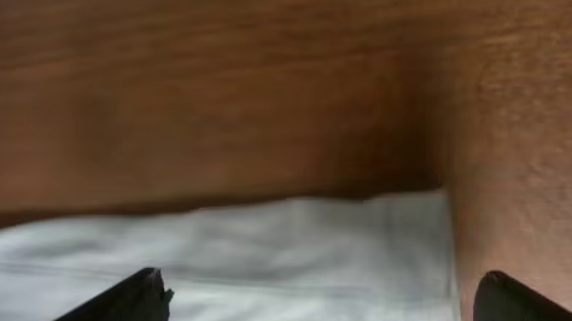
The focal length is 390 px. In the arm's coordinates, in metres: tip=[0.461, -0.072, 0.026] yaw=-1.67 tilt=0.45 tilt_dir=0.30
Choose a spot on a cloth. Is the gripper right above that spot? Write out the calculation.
Cloth: pixel (309, 279)
Where the gripper would land: (338, 254)
Error right in the image ≈ -0.010 m
Error up in the image ≈ -0.009 m
Image right, in the arm's axes = (cos(yaw), sin(yaw)) = (cos(-1.67), sin(-1.67)) = (-0.099, -0.995)
Image up, in the arm's axes = (-sin(yaw), cos(yaw)) = (0.995, -0.099)
Move = error right * image right + error up * image up = -0.010 * (-0.099, -0.995) + (-0.009) * (0.995, -0.099) = (-0.008, 0.011) m
Goal = tip + move = (0.461, -0.072) + (-0.008, 0.011) = (0.453, -0.061) m
Distance to move = sqrt((-0.008)^2 + 0.011^2) = 0.014 m
Lined up (within 0.02 m)? 0.014 < 0.02, so yes
